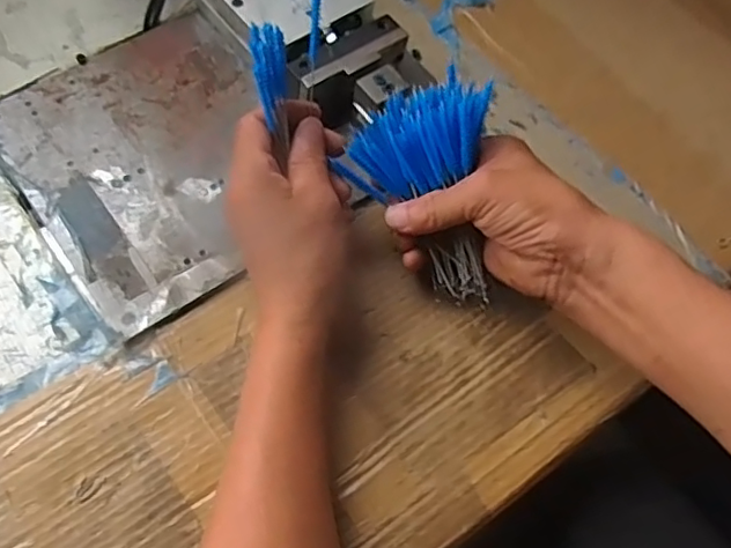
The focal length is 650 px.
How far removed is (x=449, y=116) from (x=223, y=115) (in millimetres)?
182

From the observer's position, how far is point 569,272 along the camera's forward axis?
0.39 m

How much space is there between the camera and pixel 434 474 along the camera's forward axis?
39.4cm

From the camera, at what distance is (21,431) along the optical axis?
0.36m

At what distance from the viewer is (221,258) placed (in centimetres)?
43.3

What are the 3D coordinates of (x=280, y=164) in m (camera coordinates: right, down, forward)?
(-0.054, -0.068, 0.402)

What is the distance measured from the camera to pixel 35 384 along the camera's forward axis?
37.8 centimetres

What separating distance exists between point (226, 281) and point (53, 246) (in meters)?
0.12

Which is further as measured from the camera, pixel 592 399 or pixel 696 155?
pixel 696 155

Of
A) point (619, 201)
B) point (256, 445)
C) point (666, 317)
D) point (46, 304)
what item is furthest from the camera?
point (619, 201)

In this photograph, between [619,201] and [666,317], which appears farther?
[619,201]

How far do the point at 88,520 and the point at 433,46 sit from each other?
0.45 meters

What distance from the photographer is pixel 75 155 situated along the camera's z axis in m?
0.45

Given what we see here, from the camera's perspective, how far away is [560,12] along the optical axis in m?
0.61

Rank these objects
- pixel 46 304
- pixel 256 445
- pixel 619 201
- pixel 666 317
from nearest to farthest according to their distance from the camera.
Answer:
pixel 256 445 < pixel 666 317 < pixel 46 304 < pixel 619 201

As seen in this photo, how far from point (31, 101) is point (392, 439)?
367 mm

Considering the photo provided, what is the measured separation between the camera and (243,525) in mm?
303

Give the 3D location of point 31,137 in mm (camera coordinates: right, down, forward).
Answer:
(-248, -102, 455)

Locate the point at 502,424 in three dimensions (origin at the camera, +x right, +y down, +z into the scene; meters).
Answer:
(0.084, 0.096, 0.420)

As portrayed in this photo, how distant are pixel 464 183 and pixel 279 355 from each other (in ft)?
0.49

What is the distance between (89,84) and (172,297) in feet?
0.65

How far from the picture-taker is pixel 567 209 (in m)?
0.38
